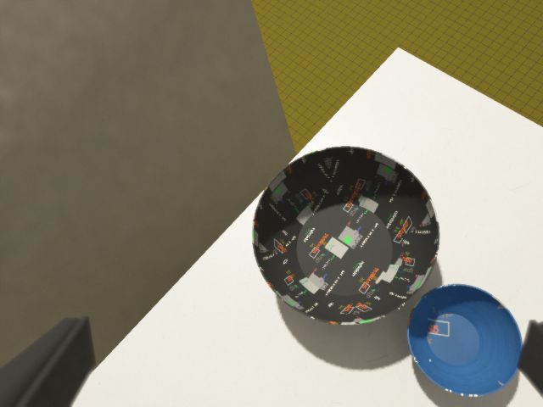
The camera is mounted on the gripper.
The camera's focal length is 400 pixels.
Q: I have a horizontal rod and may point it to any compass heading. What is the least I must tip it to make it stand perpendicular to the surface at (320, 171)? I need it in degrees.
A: Roughly 20 deg
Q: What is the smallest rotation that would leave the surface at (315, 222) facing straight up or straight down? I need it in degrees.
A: Roughly 0 deg
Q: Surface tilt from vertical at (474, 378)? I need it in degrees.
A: Roughly 33 deg
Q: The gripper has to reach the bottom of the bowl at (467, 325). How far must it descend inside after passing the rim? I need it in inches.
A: Roughly 1.4 inches
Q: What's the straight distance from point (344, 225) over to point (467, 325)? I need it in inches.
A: Roughly 5.4 inches
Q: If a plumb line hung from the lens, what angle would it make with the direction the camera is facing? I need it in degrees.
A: Roughly 23 deg
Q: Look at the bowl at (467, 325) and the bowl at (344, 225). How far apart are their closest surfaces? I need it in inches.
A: Roughly 0.3 inches
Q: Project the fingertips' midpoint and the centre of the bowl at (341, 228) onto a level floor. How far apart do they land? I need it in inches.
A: Roughly 3.6 inches
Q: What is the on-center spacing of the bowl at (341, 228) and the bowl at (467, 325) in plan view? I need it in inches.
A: Roughly 4.8 inches
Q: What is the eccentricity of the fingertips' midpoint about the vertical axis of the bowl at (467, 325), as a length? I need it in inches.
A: Roughly 3.7 inches
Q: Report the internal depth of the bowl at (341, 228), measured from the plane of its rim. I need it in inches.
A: Roughly 2.6 inches
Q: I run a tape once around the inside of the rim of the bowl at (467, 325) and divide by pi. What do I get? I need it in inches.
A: Roughly 3.2 inches
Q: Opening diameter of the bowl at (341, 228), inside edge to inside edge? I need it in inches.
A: Roughly 5.8 inches
